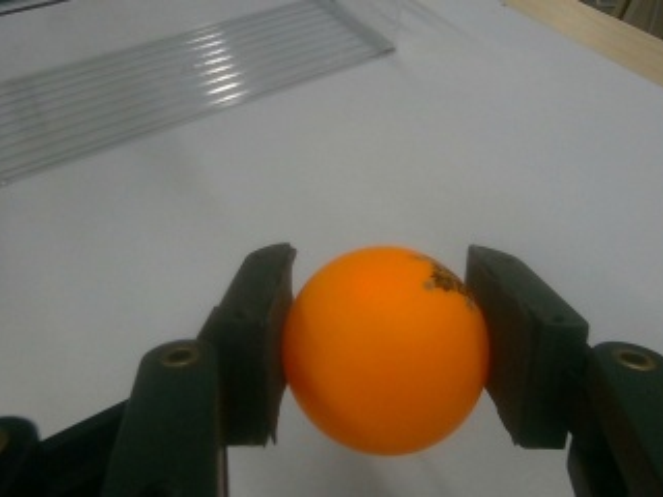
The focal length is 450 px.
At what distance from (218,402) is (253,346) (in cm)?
1.3

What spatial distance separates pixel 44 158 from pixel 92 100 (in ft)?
0.161

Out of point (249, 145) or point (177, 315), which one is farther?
point (249, 145)

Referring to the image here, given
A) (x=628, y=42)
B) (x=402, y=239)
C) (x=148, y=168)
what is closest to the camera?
(x=402, y=239)

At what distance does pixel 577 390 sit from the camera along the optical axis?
6.8 centimetres

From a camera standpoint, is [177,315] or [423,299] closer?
[423,299]

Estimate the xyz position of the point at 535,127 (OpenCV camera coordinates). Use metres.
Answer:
(0.110, -0.066, 0.241)

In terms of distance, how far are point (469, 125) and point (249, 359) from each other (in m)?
0.211

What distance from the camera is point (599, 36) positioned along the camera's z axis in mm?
336

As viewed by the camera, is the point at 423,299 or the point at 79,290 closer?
the point at 423,299

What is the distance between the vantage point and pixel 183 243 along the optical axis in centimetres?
19.5

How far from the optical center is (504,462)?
0.140 m

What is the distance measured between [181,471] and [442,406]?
0.038 meters

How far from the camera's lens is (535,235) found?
19.6cm

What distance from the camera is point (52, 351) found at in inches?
6.50

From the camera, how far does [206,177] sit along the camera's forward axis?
21.9 centimetres

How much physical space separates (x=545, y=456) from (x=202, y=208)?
0.546 feet

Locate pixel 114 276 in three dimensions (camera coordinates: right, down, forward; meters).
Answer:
(-0.088, 0.011, 0.184)

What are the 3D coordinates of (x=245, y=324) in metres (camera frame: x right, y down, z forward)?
(-0.013, 0.012, 0.069)

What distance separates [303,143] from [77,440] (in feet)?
0.626

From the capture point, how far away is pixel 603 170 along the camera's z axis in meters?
0.220

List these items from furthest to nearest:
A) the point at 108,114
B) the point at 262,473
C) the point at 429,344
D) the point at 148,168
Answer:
the point at 108,114
the point at 148,168
the point at 262,473
the point at 429,344

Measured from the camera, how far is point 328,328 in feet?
0.227
